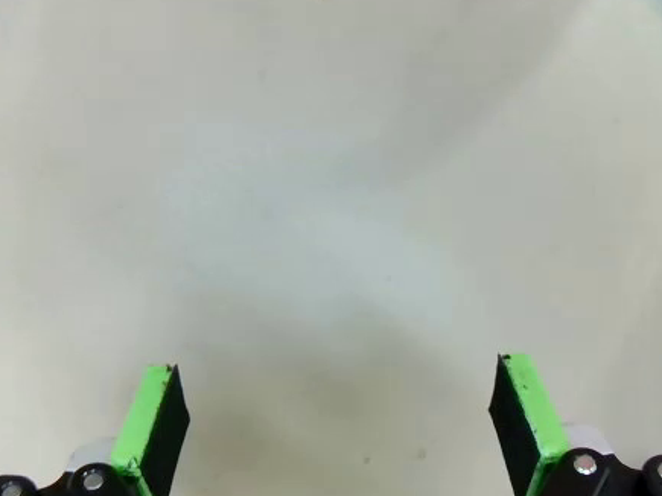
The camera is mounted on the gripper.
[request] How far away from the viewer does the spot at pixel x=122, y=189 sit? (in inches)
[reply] 9.4
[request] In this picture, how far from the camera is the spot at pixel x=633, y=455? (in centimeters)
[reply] 27.2
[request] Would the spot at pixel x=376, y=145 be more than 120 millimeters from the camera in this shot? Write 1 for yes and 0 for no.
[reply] 1
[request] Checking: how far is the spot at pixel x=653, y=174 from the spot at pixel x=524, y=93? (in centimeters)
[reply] 9.6
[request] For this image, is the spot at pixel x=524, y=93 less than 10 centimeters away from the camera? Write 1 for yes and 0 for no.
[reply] 0
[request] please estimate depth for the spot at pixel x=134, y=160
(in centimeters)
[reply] 24.0
